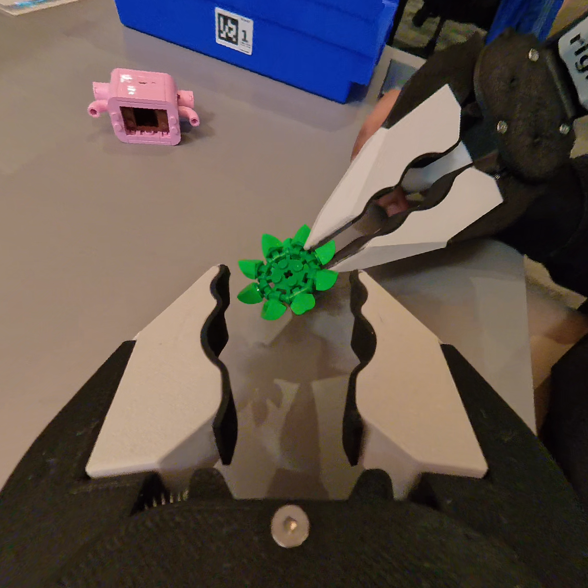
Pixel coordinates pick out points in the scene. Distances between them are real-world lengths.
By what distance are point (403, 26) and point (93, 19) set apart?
2700mm

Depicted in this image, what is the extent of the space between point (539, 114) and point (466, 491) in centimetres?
19.2

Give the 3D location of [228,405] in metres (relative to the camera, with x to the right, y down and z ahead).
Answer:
(-0.015, 0.026, 0.075)

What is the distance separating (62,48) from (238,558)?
0.45 m

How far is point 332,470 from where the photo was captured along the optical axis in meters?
0.16

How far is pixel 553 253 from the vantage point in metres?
0.27

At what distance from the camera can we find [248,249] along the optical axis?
0.741ft

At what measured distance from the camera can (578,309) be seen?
1.049ft

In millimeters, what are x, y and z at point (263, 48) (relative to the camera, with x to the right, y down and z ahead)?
(-32, -254, 347)

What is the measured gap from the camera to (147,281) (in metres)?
0.20

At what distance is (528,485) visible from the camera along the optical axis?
5.8cm

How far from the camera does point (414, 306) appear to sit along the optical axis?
22.4 centimetres

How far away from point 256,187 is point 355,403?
22.3 centimetres

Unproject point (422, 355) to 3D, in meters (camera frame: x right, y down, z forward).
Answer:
(0.035, 0.017, 0.088)

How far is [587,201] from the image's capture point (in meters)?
0.24

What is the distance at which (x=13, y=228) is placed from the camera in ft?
0.65

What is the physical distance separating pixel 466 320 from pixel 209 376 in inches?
8.00
